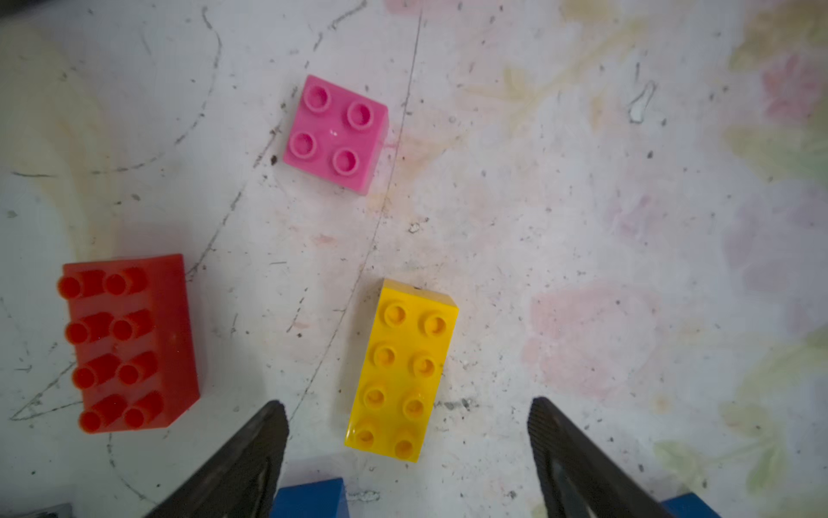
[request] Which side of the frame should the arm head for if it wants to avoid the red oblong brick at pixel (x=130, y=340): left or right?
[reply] right
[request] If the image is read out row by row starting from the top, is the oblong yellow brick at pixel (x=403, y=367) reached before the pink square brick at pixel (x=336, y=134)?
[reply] no
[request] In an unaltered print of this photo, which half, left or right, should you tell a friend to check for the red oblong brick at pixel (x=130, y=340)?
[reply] left
